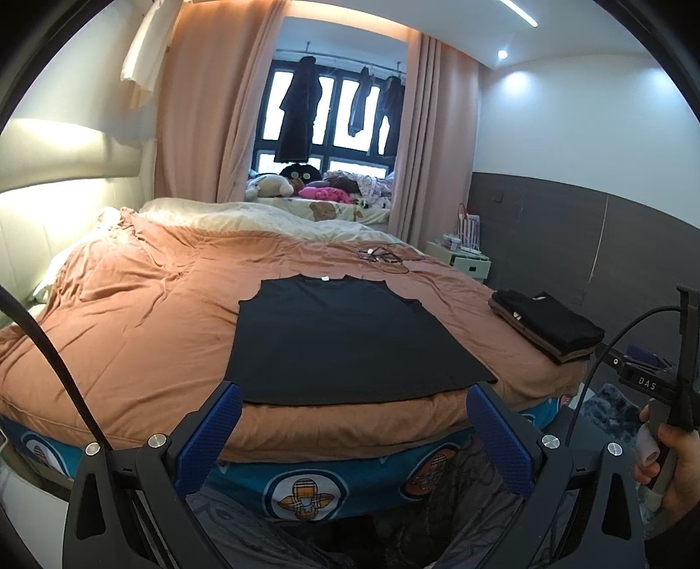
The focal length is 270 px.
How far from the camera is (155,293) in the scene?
61.5 cm

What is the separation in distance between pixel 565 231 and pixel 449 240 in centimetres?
86.4

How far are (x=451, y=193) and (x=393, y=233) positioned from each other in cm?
59.1

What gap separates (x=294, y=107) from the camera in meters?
1.624

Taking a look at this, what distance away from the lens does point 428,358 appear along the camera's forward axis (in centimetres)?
50.1

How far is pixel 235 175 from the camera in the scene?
143.6 cm

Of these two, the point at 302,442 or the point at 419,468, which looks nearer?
the point at 302,442

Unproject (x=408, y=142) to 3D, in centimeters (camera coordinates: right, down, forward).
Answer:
(39.9, -110.3, 160.1)

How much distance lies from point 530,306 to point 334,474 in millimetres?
680

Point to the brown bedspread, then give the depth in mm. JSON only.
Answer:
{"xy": [131, 333], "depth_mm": 426}

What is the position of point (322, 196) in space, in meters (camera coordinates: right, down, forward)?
(-0.214, -0.801, 1.924)

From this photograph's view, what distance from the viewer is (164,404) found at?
11.63 inches

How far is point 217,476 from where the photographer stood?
31.8cm

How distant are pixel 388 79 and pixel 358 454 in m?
2.593

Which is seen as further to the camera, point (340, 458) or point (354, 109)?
point (354, 109)

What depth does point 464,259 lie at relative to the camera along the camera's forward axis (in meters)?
1.798

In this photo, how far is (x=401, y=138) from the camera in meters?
1.614

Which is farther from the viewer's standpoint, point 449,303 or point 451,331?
point 449,303
